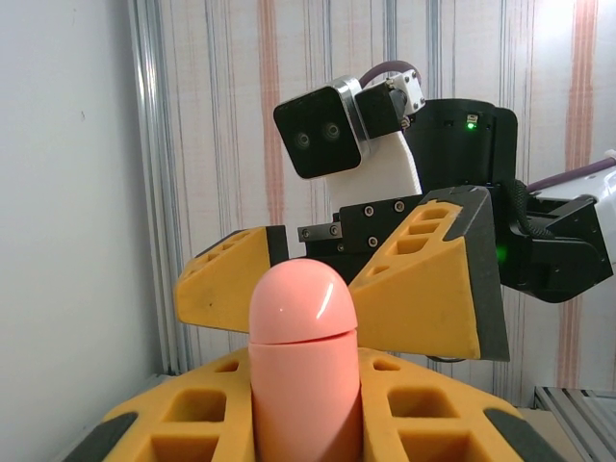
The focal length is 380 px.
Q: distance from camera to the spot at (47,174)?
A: From the lens, the spot at (47,174) is about 24.2in away.
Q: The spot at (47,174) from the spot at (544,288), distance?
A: A string stretched from the spot at (47,174) to the spot at (544,288) would measure 27.5in.
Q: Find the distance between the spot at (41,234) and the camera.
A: Along the camera's viewing axis, the spot at (41,234) is 23.8in out.
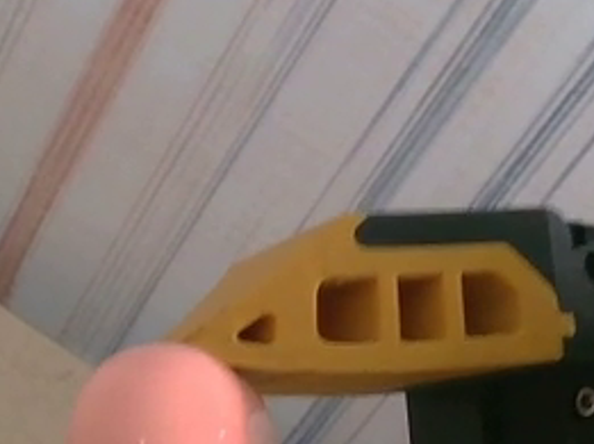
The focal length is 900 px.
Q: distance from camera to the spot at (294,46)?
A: From the lens, the spot at (294,46) is about 26.5in away.
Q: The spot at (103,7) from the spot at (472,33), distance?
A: A string stretched from the spot at (103,7) to the spot at (472,33) would measure 10.9in.
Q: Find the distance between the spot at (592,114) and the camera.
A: Along the camera's viewing axis, the spot at (592,114) is 25.5in out.
